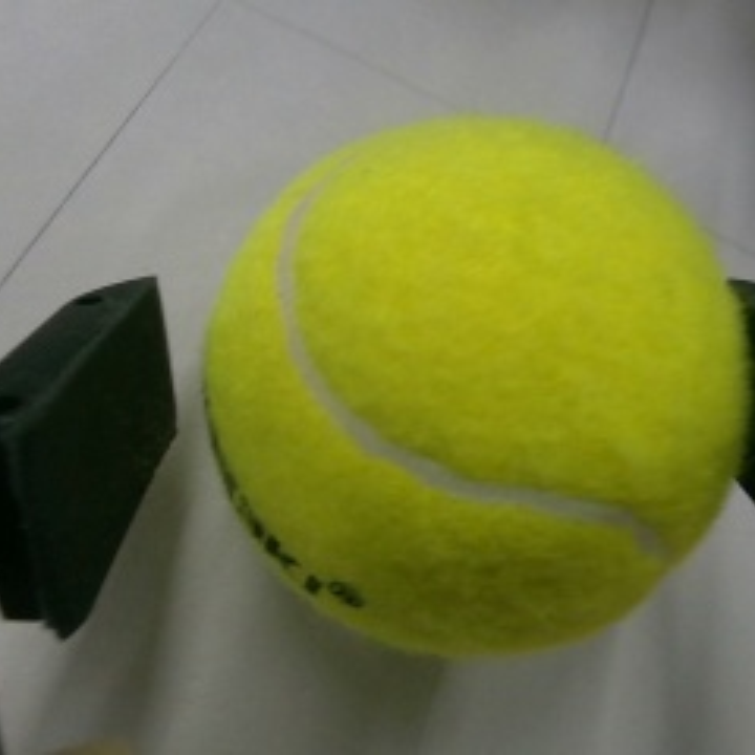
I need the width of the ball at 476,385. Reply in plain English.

I'd put it at 54 millimeters.

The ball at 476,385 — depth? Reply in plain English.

59 millimeters, roughly.

